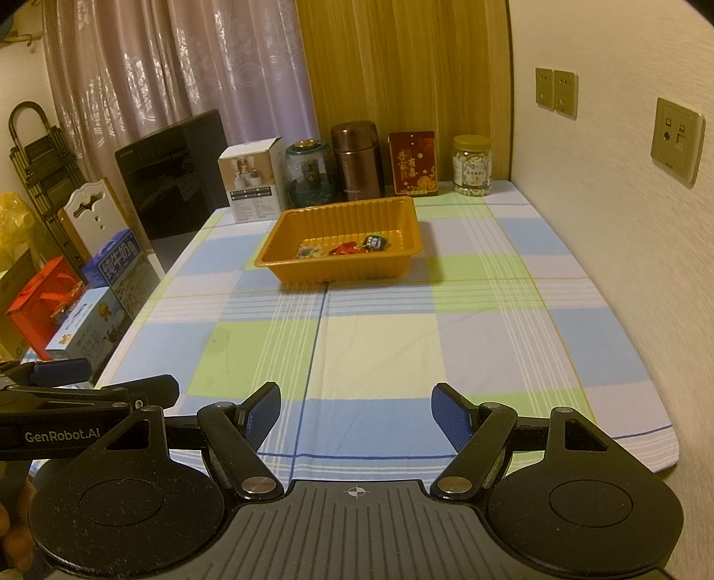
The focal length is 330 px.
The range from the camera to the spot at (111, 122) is 1.35 m.
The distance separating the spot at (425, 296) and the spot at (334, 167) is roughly 0.44 m.
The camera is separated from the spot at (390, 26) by 0.57 m.
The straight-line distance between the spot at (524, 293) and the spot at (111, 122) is 2.22 m.
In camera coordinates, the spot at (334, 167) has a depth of 0.76 m.
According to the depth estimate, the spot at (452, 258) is 0.57 m from the camera.
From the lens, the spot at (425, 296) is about 0.51 m away.
